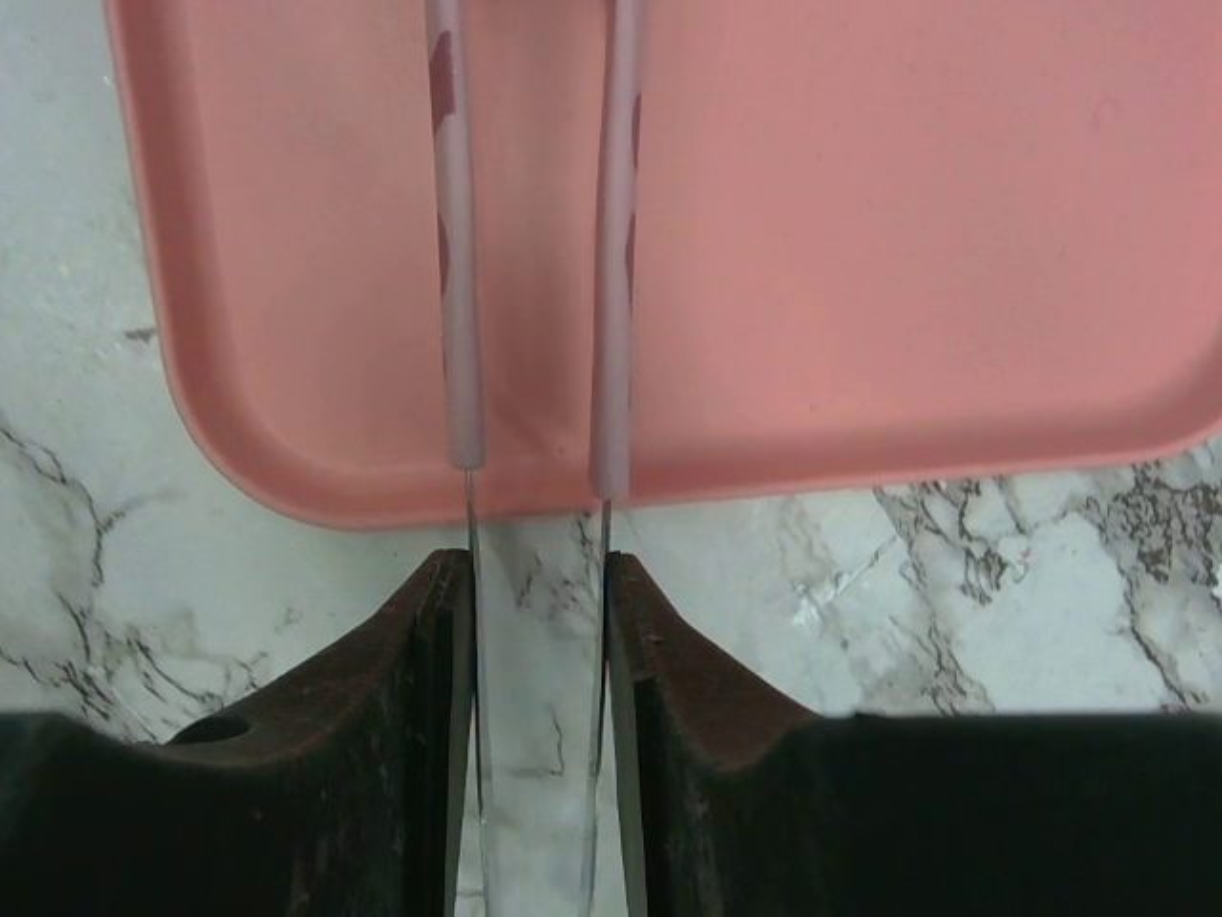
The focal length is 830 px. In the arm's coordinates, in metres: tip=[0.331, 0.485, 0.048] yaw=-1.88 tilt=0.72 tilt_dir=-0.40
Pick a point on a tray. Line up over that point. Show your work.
Tray: pixel (984, 195)
Going straight down, the gripper lands at: (535, 534)
Error right in the picture ≈ 0.090 m
Error up in the picture ≈ 0.069 m
Picture right, in the arm's axes = (cos(yaw), sin(yaw)) = (cos(-1.88), sin(-1.88)) = (-0.304, -0.953)
Picture up, in the arm's axes = (-sin(yaw), cos(yaw)) = (0.953, -0.304)
Move = error right · picture right + error up · picture up = 0.090 · (-0.304, -0.953) + 0.069 · (0.953, -0.304) = (0.038, -0.107) m
Goal = tip + move = (0.331, 0.485) + (0.038, -0.107) = (0.369, 0.378) m
Length of the move = √(0.038² + (-0.107)²) = 0.114 m
Lined up before moving (within 0.02 m)? 0.114 ≥ 0.02, so no
